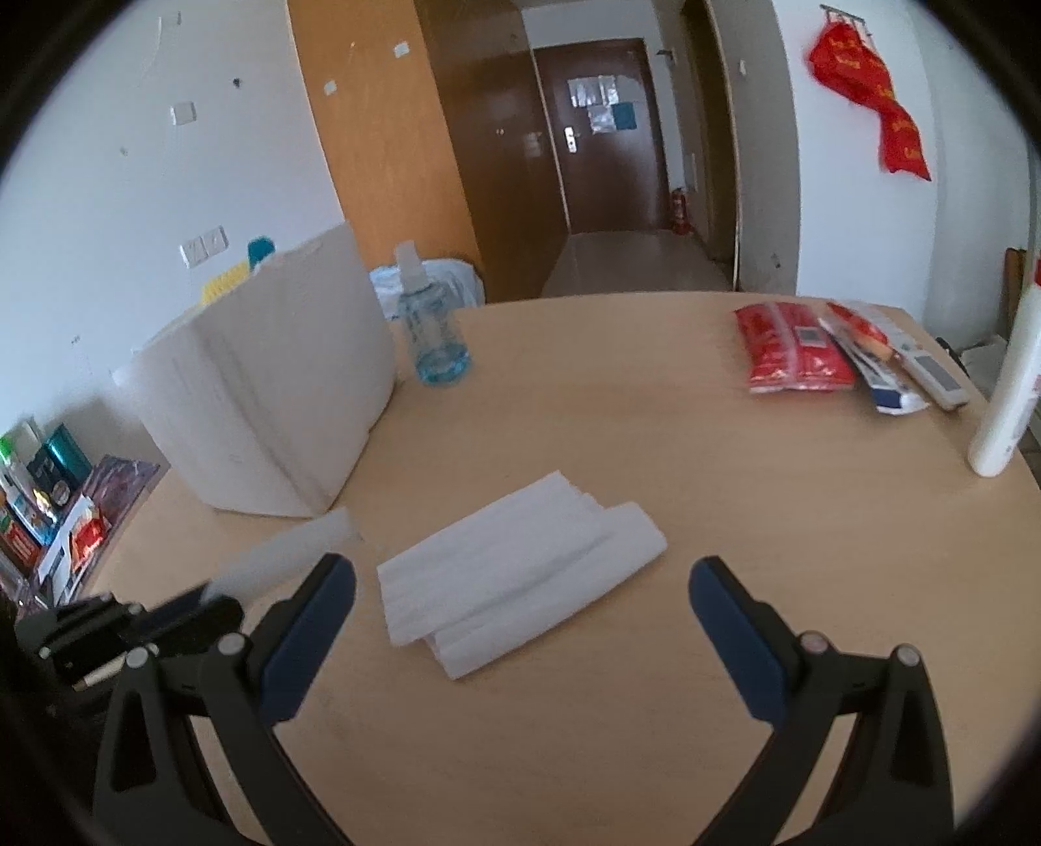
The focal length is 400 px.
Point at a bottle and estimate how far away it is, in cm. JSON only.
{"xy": [439, 351], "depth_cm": 32.3}
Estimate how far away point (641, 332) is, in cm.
34.4
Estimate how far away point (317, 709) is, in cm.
14.5
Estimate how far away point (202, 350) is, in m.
0.15
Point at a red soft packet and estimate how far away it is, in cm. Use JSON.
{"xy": [793, 353], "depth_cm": 22.3}
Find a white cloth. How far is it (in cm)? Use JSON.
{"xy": [500, 576], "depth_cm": 17.7}
